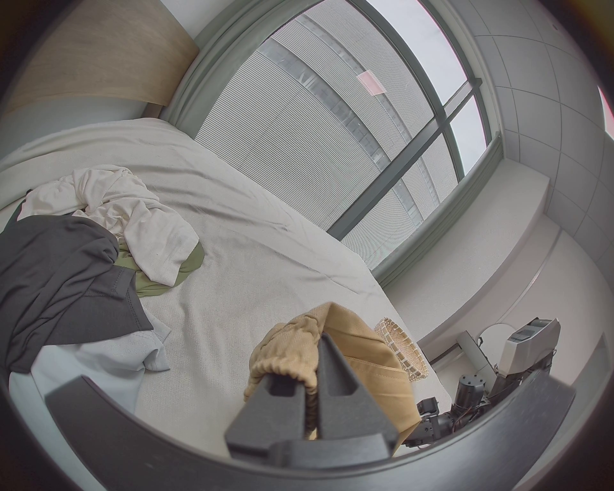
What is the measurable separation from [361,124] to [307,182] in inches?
25.09

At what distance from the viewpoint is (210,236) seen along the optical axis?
1.205ft

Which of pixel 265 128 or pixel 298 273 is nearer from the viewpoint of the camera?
pixel 298 273

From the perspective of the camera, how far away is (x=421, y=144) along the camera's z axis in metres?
1.134

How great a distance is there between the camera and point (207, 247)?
33.8 centimetres

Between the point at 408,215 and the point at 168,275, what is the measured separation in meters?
1.885

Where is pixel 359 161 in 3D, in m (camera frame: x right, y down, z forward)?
(0.441, -0.694, 1.246)

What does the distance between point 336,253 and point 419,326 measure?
1.397m

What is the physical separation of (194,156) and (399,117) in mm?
1545

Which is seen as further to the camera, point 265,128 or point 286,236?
point 265,128

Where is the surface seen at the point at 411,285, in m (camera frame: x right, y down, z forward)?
(1.255, 0.472, 1.740)

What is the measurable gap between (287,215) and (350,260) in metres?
0.592

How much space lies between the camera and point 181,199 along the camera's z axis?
1.201ft

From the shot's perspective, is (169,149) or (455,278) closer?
(169,149)

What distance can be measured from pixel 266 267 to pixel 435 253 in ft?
6.742

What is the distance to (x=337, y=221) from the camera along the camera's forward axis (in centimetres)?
151.9

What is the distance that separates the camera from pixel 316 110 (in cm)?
94.9

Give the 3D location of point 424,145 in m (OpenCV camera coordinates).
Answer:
(1.036, -0.881, 1.119)

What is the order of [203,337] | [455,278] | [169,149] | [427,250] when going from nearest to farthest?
[203,337] → [169,149] → [455,278] → [427,250]

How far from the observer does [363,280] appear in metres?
1.031

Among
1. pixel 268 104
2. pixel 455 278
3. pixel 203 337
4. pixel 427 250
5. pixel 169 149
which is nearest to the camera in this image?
pixel 203 337

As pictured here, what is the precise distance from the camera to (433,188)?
1.425 meters

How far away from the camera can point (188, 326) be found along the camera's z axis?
0.197 metres
